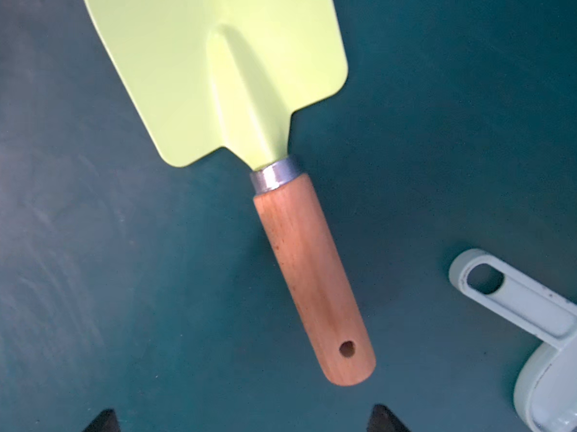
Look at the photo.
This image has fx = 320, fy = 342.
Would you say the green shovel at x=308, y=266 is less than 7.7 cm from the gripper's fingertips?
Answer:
Yes
